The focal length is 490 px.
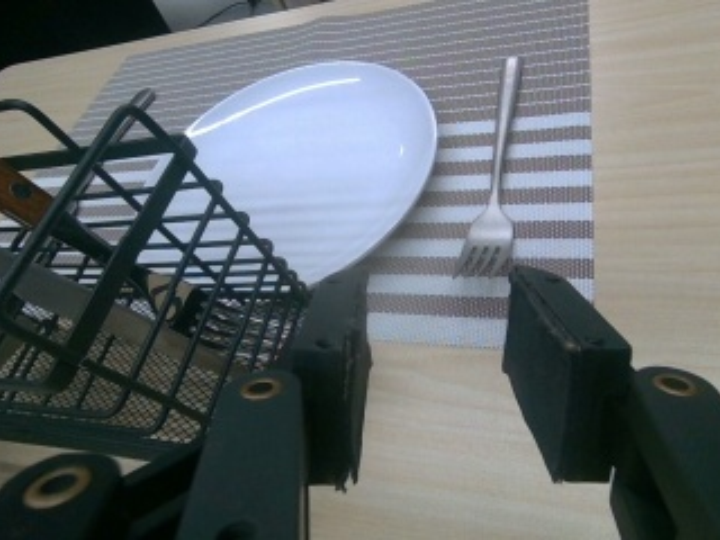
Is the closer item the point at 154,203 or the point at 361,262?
the point at 154,203

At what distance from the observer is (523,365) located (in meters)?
0.087

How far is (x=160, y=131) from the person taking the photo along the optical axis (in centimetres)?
14.0

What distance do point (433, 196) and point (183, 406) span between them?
185mm

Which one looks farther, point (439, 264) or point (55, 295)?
point (439, 264)

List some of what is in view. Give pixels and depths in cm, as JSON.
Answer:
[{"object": "white plate", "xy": [311, 158], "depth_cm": 32.3}, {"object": "fork", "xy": [493, 192], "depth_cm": 25.9}, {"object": "striped mat", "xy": [545, 68], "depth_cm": 30.5}]

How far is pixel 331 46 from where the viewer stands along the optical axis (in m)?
0.404

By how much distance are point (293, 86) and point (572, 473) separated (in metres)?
0.345

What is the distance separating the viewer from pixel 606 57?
294 mm

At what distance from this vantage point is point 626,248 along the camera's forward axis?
8.63 inches

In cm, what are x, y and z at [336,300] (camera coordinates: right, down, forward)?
(-0.4, 0.6, 9.2)

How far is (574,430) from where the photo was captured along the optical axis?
0.070 m

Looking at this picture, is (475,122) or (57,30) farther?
(57,30)

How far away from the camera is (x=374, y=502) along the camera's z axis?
195 mm

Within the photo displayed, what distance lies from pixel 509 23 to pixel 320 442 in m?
0.357

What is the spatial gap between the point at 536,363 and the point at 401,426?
0.139 m

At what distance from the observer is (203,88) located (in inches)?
17.01

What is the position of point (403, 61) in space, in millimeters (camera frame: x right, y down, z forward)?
(33, -154, 360)
